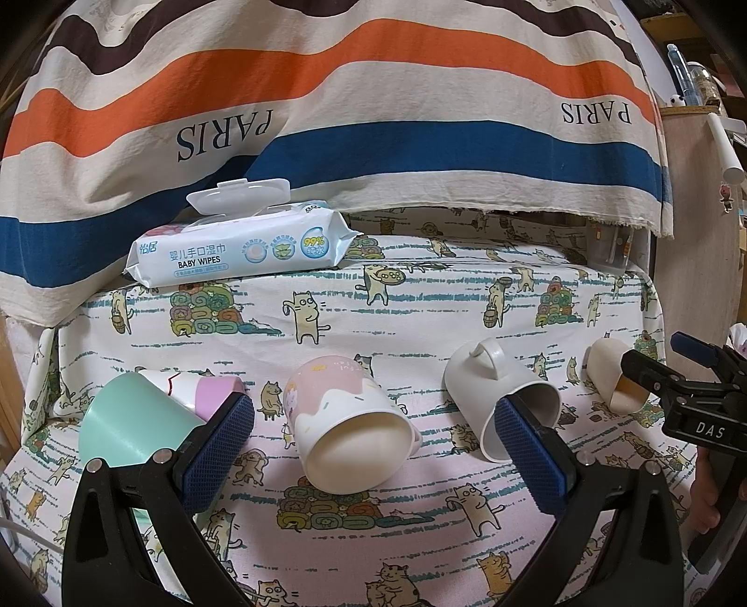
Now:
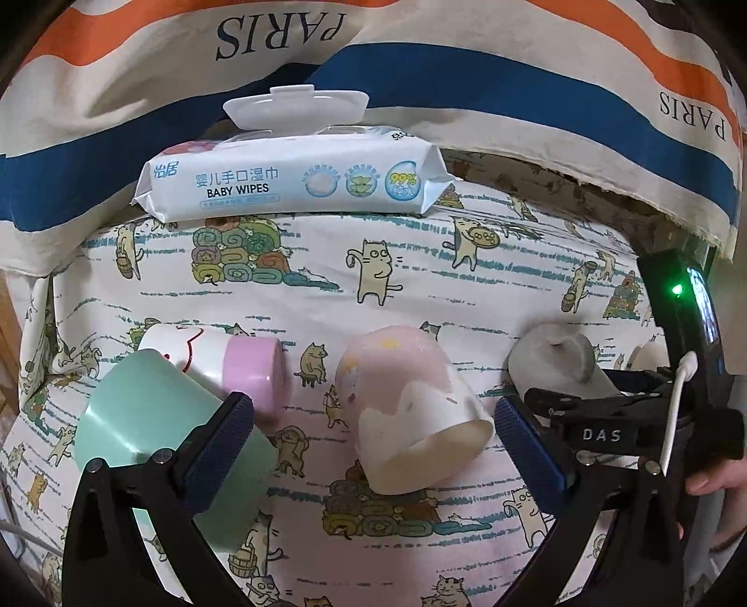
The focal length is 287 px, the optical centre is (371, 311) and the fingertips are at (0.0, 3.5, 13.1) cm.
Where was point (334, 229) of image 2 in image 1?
[271, 286]
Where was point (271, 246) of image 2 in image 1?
[227, 303]
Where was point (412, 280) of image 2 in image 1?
[337, 320]
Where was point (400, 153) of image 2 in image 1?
[309, 222]
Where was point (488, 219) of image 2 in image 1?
[402, 262]
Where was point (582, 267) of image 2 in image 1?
[495, 284]
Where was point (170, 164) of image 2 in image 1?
[151, 243]
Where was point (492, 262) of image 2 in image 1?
[402, 295]
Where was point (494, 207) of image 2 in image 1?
[412, 251]
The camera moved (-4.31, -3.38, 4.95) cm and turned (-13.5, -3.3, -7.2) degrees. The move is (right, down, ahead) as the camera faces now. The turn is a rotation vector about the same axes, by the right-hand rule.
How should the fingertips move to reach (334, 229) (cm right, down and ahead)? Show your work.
In image 1: (271, 286)
Lens distortion: too large to triangulate
Depth by eye ≈ 18.3 cm
Right of the camera ≈ -2.4 cm
Down from the camera ≈ -5.4 cm
Offset = (right, down, depth) − fingertips = (-2.4, -5.4, 18.3) − (0.0, 3.5, 13.1) = (-2.4, -8.9, 5.2) cm
Is that point where the fingertips would close? no
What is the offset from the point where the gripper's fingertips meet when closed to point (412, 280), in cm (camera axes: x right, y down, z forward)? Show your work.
In image 1: (337, 320)
Lens distortion: small
With the camera's turn undone = (337, 320) rotated by (13.5, 3.3, 7.2) degrees = (357, 248)
Disparity in x = 357 − 412 = -55 px
Pixels from centre = 357 − 371 = -14 px
Depth = (focal length × move right − pixels from centre × move ahead) / disparity = (287 × (-4.31) − (-14) × 4.95) / (-55) = (-1236.97 − (-69.3)) / (-55) = -1167.67 / (-55) = 21.2 cm
Right of the camera = (x − centre x) × depth / focal length = (412 − 371) × 21.2 / 287 = 3.0 cm
Down from the camera = (y − centre y) × depth / focal length = (280 − 311) × 21.2 / 287 = -2.3 cm
Offset = (right, down, depth) − fingertips = (3.0, -2.3, 21.2) − (0.0, 3.5, 13.1) = (3.0, -5.8, 8.1) cm
Is that point where the fingertips would close? no
